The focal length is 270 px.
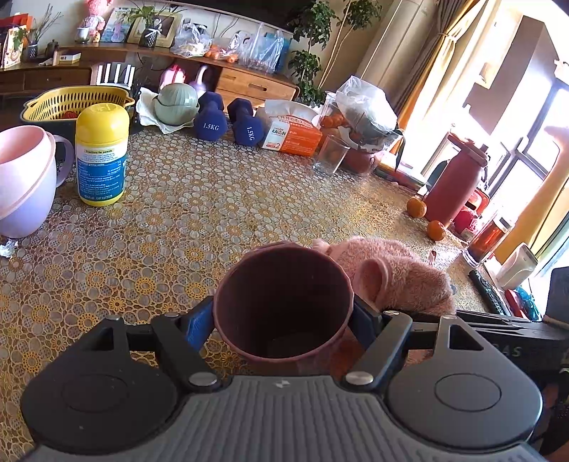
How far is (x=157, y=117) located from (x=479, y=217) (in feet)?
3.15

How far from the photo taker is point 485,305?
17.61 inches

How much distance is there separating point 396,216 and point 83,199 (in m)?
0.58

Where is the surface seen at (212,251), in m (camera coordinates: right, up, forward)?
(-0.076, -0.016, 0.285)

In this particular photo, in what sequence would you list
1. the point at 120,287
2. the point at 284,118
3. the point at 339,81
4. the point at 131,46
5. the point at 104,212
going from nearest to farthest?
the point at 120,287 → the point at 104,212 → the point at 284,118 → the point at 131,46 → the point at 339,81

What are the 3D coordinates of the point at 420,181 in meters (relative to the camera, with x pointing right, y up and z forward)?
(0.433, 0.173, 0.736)

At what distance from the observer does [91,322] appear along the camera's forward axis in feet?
0.57

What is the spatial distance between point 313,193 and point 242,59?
1542 millimetres

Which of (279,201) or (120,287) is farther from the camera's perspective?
(279,201)

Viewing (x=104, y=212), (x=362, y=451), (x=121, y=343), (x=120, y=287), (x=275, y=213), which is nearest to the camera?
(x=362, y=451)

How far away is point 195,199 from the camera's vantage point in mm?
336

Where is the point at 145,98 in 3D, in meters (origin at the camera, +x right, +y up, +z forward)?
(-0.271, 0.276, 0.430)

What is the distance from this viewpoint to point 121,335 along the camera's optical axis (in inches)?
2.84

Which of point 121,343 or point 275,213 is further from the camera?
point 275,213

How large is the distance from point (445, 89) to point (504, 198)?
1728mm

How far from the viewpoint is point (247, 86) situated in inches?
58.28

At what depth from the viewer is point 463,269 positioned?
523 mm

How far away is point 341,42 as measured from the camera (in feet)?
4.90

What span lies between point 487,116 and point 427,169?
0.97m

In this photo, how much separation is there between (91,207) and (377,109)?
577 millimetres

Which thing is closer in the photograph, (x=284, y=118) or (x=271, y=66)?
(x=284, y=118)

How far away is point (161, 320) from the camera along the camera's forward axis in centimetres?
8.9

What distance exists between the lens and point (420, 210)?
0.59 metres
